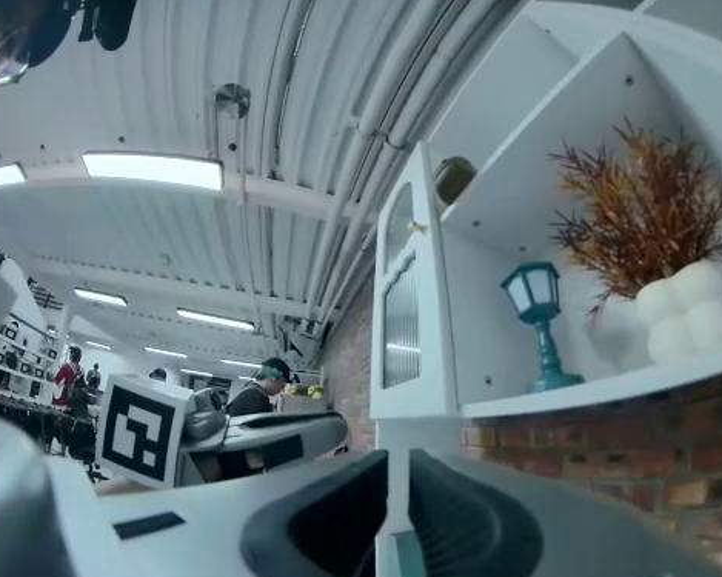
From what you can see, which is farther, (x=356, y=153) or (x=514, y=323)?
(x=356, y=153)

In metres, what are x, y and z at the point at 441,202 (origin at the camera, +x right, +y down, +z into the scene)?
(0.150, -0.172, 0.431)

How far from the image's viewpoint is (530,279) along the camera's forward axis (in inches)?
9.69

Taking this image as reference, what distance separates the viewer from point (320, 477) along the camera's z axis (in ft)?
0.211

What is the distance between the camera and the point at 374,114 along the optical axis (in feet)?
3.413

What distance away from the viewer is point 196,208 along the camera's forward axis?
2074mm

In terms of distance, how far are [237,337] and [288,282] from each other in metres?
1.636

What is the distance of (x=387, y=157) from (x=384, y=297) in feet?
3.214

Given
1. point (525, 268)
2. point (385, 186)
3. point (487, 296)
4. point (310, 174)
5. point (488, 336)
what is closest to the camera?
point (525, 268)

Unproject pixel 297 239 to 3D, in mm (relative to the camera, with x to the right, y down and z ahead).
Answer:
(-658, -519, 2454)

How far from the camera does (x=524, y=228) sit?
0.362 m

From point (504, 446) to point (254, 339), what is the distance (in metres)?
4.204

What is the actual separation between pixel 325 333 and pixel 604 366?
3.668 m

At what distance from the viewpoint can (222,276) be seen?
3.062m

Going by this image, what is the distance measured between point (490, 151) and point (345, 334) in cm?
217.8

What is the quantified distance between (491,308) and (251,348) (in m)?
4.549

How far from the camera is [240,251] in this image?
2.626 metres

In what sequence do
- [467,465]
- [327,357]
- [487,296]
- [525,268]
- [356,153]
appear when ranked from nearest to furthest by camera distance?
[467,465]
[525,268]
[487,296]
[356,153]
[327,357]

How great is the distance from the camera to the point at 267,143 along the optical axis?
1.578 meters

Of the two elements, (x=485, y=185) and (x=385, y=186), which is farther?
(x=385, y=186)

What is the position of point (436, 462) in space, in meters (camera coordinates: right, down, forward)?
(0.029, 0.071, 0.075)

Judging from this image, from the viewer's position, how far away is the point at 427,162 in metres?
0.516

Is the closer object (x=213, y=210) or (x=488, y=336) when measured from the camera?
(x=488, y=336)
